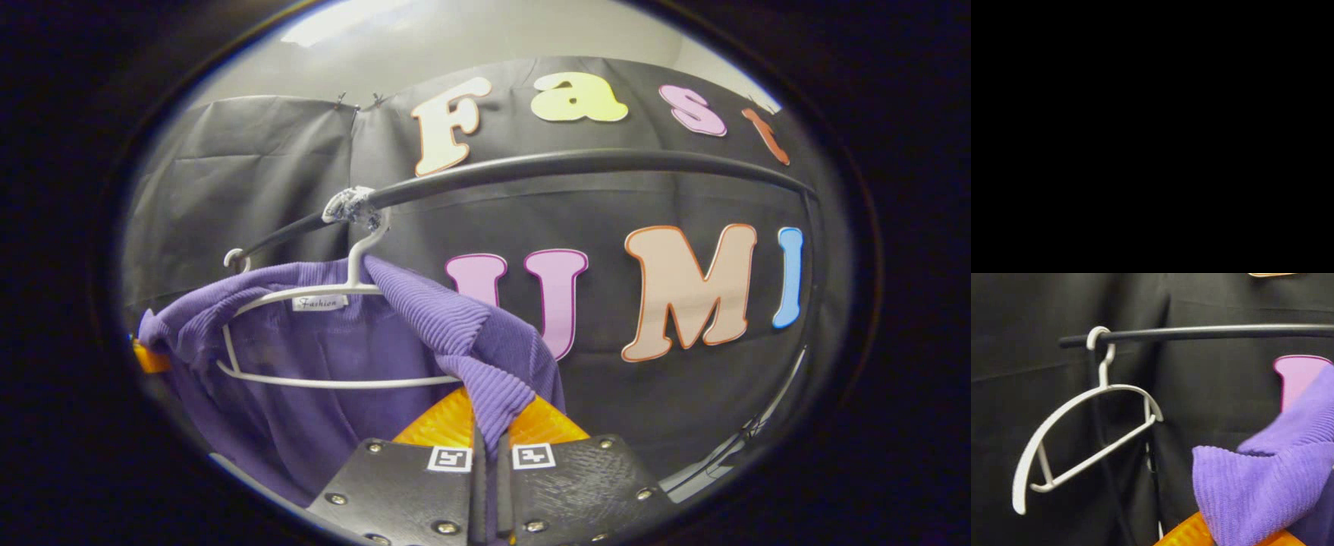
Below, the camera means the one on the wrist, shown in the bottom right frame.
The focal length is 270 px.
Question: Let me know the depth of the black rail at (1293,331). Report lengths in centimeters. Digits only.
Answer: 24.6

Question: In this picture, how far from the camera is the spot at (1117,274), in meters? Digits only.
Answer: 0.518

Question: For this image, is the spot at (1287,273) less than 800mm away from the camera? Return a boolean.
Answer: True

